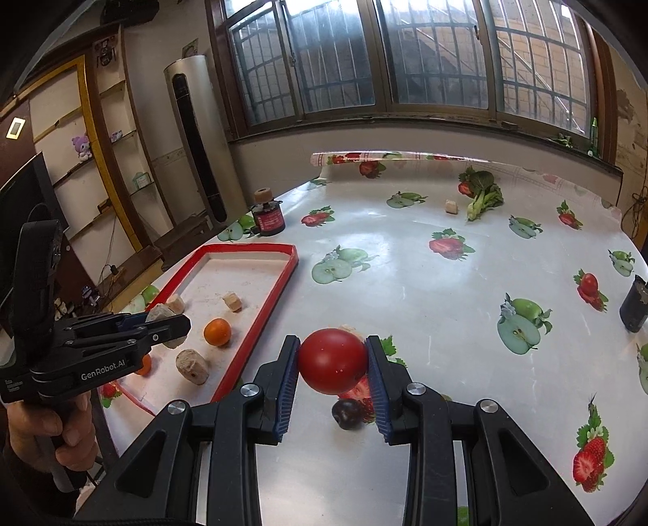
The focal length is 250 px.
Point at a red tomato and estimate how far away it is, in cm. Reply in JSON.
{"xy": [331, 358], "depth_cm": 10.1}
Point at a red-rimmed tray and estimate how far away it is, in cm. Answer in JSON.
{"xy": [255, 271], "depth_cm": 38.8}
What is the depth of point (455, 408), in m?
0.067
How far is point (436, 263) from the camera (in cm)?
33.6
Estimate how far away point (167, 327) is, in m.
0.166
